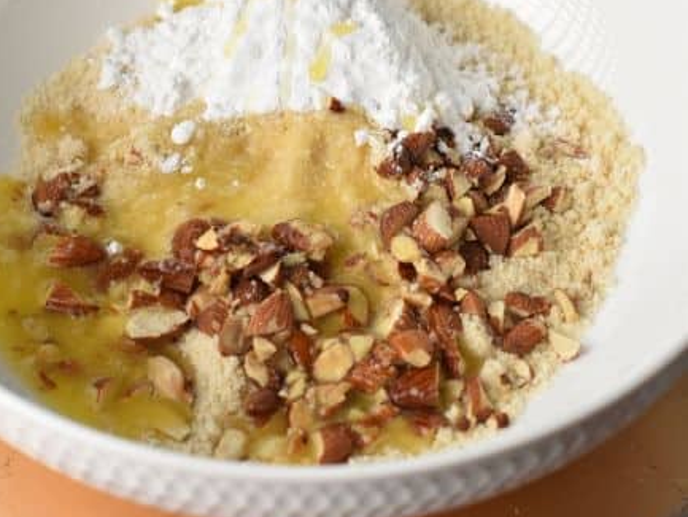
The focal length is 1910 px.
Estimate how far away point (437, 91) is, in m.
0.50
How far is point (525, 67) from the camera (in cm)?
52.0
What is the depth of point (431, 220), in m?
0.47
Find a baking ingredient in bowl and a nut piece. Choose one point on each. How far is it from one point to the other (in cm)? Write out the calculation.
Baking ingredient in bowl: at (301, 48), depth: about 49.9 cm
Nut piece: at (154, 323), depth: about 44.9 cm
Offset across the image: about 7.5 cm
Depth offset = 49.9 - 44.9 = 5.0 cm
Distance = sqrt(offset across the image^2 + depth offset^2) = sqrt(7.5^2 + 5.0^2) = 9.0 cm
